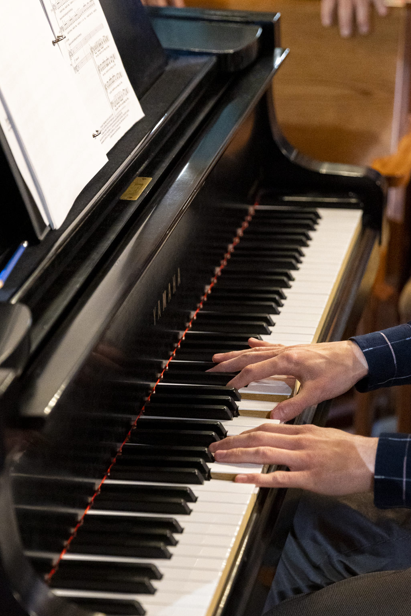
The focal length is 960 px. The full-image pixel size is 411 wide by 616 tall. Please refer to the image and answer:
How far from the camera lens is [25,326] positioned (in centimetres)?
100

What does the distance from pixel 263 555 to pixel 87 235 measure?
480 mm

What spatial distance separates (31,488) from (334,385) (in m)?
0.55

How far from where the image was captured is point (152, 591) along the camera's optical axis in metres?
1.05

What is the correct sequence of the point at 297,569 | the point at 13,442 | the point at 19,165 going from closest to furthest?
the point at 13,442
the point at 19,165
the point at 297,569

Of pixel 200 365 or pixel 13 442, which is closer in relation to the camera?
pixel 13 442

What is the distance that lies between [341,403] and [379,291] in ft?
1.57

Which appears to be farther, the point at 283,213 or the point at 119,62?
the point at 283,213

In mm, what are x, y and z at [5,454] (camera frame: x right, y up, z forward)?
(-195, -143, 939)

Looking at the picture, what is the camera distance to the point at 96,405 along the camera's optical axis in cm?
120

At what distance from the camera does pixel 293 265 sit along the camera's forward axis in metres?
1.78

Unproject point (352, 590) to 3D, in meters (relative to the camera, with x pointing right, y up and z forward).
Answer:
(0.20, -0.38, 1.31)

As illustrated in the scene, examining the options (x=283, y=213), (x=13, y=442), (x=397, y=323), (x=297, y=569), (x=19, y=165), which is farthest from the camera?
(x=397, y=323)

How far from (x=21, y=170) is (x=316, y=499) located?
0.68 m

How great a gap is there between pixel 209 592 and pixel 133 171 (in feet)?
2.22

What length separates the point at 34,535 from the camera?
1071mm

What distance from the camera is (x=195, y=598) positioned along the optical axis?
3.45 ft

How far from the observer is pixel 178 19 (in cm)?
201

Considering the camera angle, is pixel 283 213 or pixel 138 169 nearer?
pixel 138 169

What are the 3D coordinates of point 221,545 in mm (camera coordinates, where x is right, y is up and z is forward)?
(19, -280, 1130)

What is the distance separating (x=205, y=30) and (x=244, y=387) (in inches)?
34.7

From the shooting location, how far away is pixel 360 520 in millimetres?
1428

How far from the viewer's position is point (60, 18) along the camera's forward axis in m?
1.34
